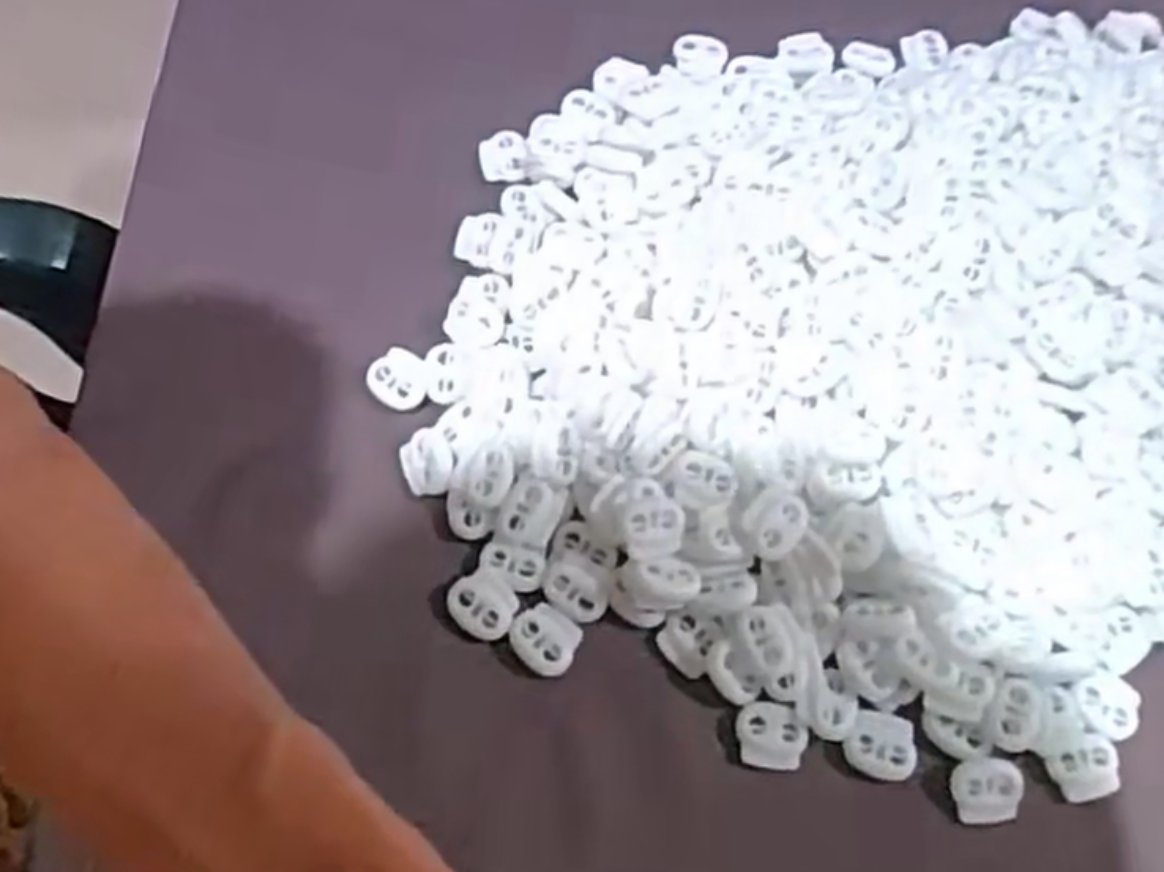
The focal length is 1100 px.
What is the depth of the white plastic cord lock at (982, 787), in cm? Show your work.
Endpoints: (949, 790), (1024, 790)
True size ~ 2.3 cm
Size in pixels = 1024 - 949 = 75 px
Distance from the camera = focal length * true size / size in pixels = 1100 * 2.3 / 75 = 33.7 cm
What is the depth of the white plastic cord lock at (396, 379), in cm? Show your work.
Endpoints: (396, 347), (396, 411)
True size ~ 2.2 cm
Size in pixels = 411 - 347 = 64 px
Distance from the camera = focal length * true size / size in pixels = 1100 * 2.2 / 64 = 37.8 cm
